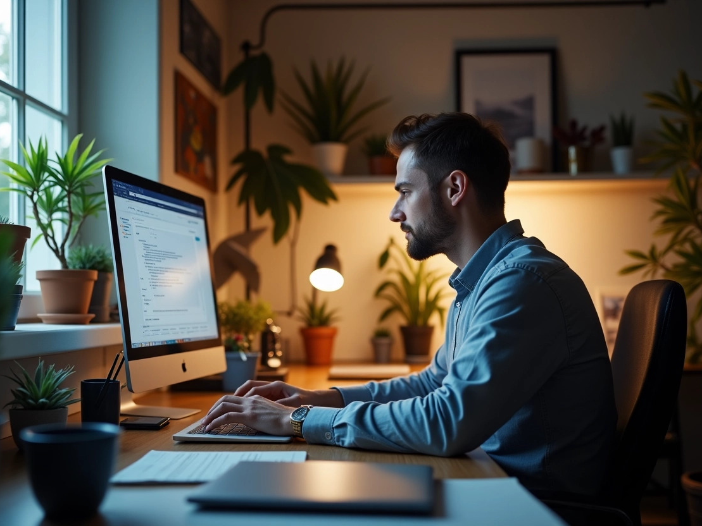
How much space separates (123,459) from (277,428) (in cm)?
26

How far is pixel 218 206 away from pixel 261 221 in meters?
0.22

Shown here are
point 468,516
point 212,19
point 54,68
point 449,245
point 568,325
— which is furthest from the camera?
point 212,19

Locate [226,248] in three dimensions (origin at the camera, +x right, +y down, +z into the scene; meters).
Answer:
(-0.45, -0.05, 2.43)

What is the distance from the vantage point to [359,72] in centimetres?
319

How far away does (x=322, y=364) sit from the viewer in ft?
9.67

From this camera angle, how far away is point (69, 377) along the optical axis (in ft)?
5.10

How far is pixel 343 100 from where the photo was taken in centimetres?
316

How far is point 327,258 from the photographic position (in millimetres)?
2457

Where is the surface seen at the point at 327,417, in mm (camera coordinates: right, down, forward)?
(-40, 264, 1155)

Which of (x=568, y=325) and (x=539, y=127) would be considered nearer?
(x=568, y=325)

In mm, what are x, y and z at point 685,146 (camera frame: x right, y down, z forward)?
(1368, -475, 2764)

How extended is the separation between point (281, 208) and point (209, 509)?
2.05 meters

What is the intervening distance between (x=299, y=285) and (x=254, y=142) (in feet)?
2.34

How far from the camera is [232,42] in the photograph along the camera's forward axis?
3214mm

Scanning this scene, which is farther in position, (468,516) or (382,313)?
(382,313)

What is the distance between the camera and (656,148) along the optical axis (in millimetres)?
3109

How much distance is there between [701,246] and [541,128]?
861 millimetres

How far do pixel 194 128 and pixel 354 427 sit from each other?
1761mm

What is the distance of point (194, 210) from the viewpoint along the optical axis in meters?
1.73

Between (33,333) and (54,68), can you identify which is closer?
(33,333)

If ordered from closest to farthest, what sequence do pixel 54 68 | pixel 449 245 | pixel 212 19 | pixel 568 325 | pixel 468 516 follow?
pixel 468 516 < pixel 568 325 < pixel 449 245 < pixel 54 68 < pixel 212 19

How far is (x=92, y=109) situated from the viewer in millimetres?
2161
